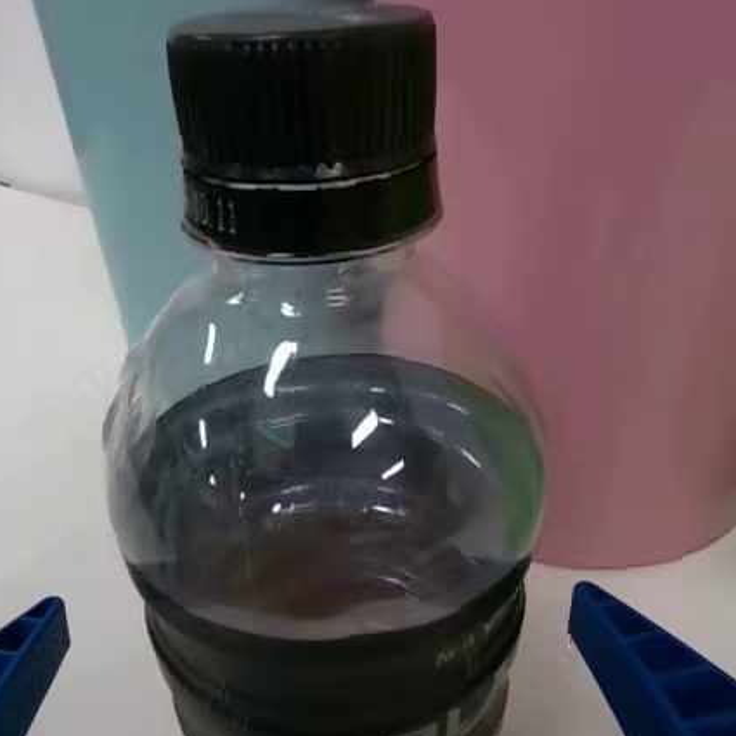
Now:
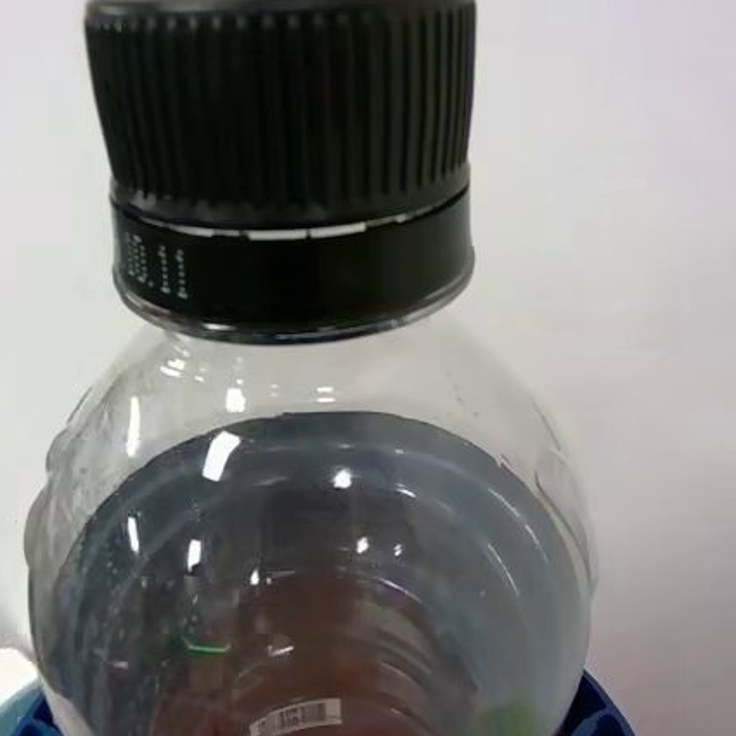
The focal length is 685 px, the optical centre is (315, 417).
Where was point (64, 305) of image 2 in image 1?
out of view
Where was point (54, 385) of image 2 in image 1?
out of view
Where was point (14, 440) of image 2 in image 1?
out of view
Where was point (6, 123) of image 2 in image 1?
out of view
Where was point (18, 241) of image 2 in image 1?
out of view
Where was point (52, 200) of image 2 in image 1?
out of view
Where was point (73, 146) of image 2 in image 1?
out of view
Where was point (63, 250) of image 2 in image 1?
out of view
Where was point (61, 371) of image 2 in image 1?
out of view
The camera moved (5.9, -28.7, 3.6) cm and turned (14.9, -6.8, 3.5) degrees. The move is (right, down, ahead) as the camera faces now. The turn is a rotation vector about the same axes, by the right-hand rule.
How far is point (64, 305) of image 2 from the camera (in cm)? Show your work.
In image 1: out of view, so can't triangulate
Estimated depth ≈ 38.9 cm
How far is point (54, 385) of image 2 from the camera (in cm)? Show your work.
In image 1: out of view, so can't triangulate
Estimated depth ≈ 43.9 cm
